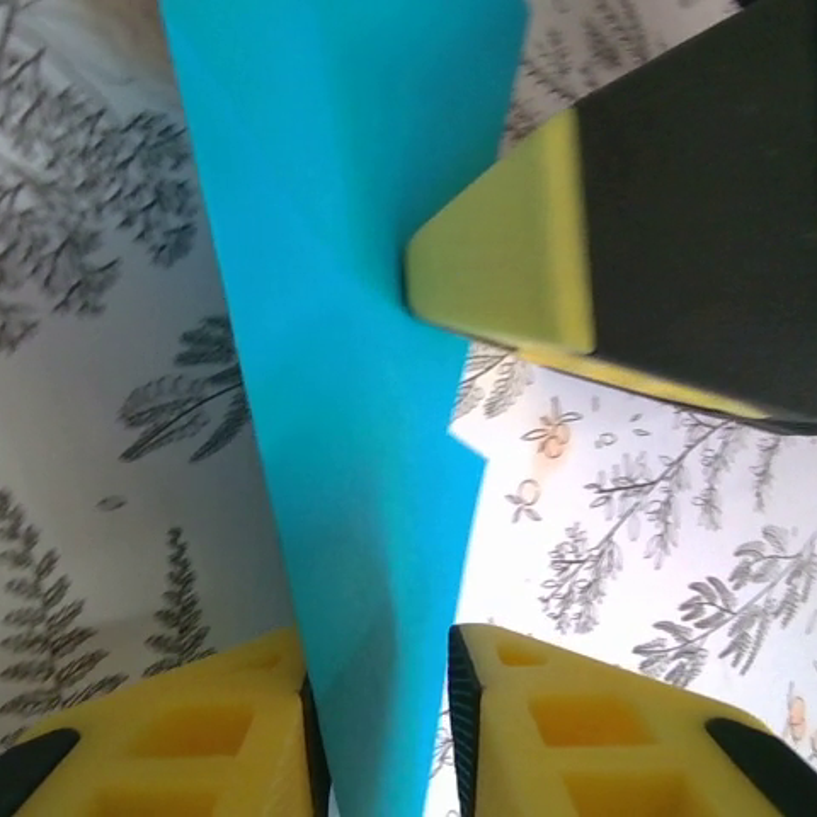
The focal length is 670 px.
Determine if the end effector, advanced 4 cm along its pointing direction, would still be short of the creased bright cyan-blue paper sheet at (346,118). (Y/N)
Y
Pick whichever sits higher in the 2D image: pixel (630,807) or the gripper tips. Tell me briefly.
In the 2D image, the gripper tips appear higher than pixel (630,807).
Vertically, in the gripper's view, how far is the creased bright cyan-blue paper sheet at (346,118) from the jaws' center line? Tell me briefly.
Move 6.7 cm up.
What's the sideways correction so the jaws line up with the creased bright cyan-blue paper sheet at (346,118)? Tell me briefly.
Estimate: 0.8 cm to the left.
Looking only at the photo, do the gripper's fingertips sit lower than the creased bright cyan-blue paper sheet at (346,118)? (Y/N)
Y.
